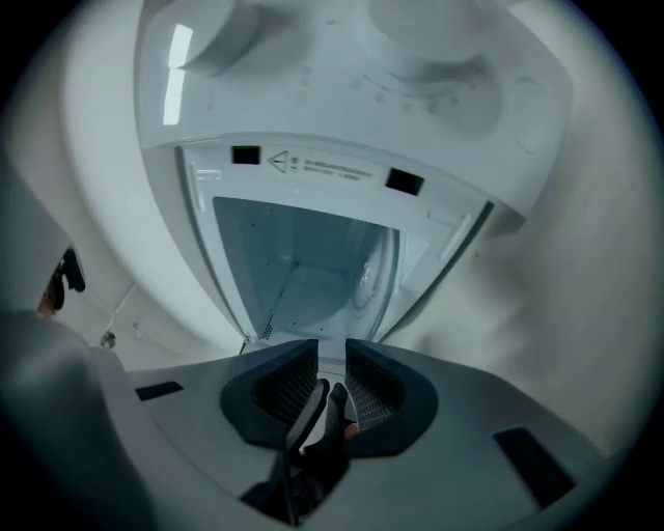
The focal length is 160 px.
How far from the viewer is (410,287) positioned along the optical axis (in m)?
0.147

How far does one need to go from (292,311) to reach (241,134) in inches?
13.63

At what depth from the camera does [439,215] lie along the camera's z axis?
8.8cm

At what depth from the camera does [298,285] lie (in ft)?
1.347

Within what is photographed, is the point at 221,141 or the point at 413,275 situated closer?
the point at 221,141

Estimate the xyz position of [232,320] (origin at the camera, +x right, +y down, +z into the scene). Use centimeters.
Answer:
(-16.8, 9.7, 22.9)

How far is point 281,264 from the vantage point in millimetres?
388

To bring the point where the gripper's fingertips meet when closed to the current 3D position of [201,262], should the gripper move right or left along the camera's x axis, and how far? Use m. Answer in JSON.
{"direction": "left", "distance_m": 0.138}

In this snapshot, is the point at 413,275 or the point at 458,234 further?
the point at 413,275

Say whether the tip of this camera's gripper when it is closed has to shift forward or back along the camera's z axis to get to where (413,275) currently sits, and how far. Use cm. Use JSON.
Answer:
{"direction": "forward", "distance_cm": 2.9}

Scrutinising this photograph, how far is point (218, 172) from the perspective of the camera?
84mm

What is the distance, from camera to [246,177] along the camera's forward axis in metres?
0.086

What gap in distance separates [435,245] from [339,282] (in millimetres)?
359

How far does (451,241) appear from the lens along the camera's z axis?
10.1cm

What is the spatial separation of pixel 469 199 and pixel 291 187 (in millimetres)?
112

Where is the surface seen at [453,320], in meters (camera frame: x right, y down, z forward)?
(0.112, 0.054, 0.120)

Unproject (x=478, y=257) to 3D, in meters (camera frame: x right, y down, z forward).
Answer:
(0.126, -0.005, 0.107)

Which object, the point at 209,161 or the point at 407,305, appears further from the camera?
the point at 407,305

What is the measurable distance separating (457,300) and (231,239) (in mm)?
232

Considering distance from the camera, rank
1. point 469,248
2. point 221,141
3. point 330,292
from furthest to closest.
point 330,292 → point 469,248 → point 221,141

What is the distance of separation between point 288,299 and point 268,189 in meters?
0.321

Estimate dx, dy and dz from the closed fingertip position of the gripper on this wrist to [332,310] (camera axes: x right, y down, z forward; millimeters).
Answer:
(6, 66, 276)

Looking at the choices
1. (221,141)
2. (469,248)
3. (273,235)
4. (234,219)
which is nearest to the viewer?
(221,141)

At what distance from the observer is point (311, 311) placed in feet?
1.216

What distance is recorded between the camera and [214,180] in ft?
0.290

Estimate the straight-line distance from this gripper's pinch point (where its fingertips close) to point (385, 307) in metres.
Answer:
0.105

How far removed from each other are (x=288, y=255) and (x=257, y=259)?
18.7 centimetres
